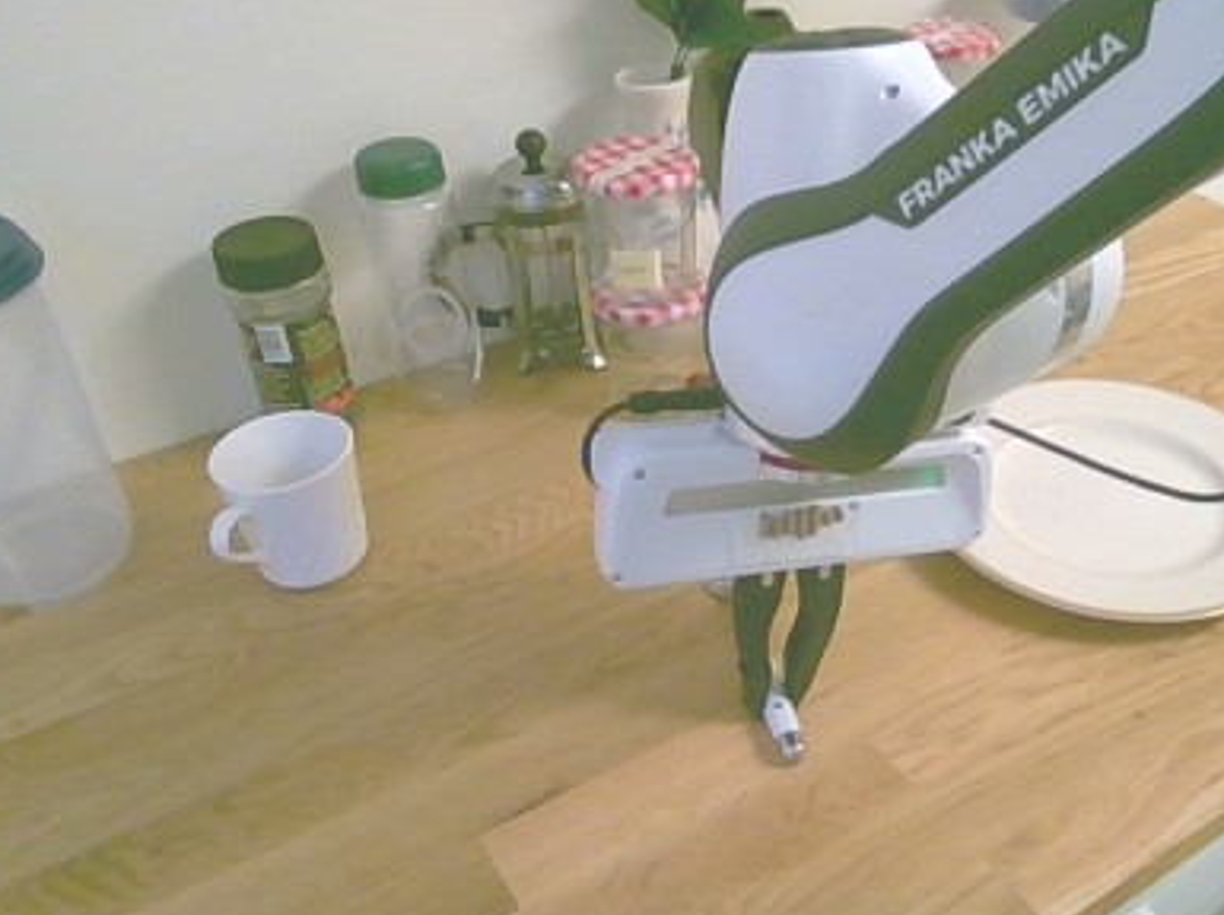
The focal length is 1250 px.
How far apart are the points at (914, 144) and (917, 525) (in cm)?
28.4
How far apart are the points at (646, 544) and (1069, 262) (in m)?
0.287
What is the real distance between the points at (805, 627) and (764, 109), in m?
0.271
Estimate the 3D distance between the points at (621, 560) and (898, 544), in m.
0.140
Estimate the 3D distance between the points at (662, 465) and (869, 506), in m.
0.109
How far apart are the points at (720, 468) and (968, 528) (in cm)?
14.0
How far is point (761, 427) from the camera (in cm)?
42.9
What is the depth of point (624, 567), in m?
0.589
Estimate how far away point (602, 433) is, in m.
0.568
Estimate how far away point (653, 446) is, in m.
0.565
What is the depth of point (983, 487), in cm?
61.9
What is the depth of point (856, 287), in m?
0.389
